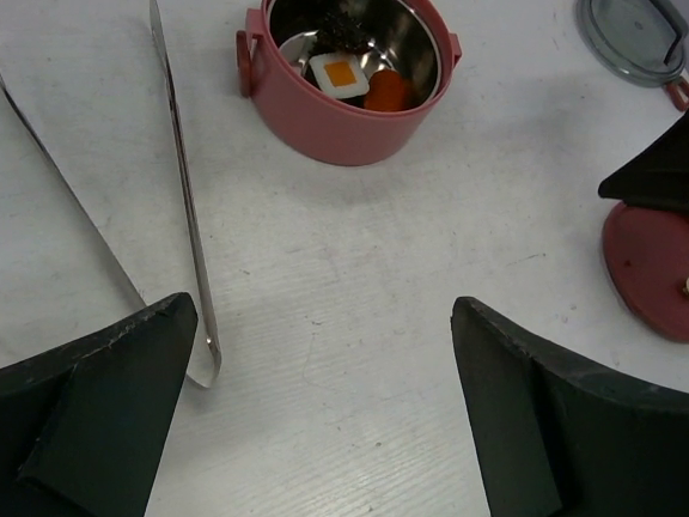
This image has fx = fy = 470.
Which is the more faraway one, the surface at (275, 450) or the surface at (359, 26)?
The surface at (359, 26)
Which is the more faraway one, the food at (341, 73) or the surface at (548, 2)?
The surface at (548, 2)
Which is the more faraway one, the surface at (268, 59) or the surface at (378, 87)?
The surface at (378, 87)
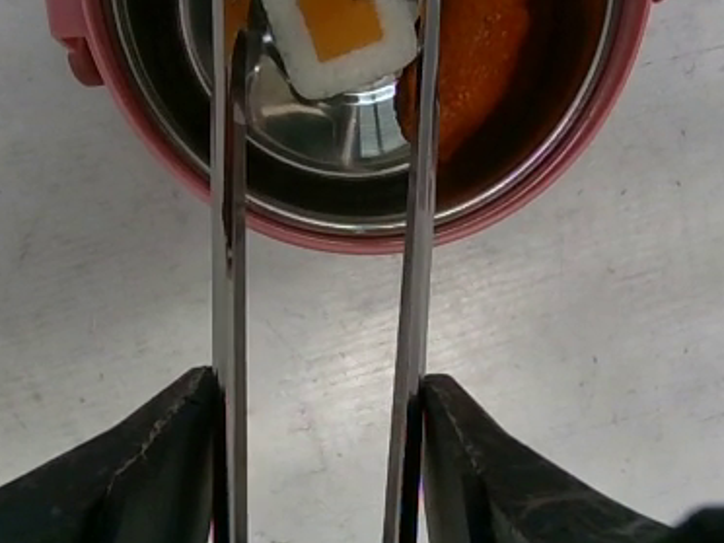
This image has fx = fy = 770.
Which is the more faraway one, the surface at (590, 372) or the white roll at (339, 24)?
The surface at (590, 372)
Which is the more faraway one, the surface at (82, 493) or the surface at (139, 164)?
The surface at (139, 164)
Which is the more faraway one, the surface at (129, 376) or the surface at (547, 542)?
The surface at (129, 376)
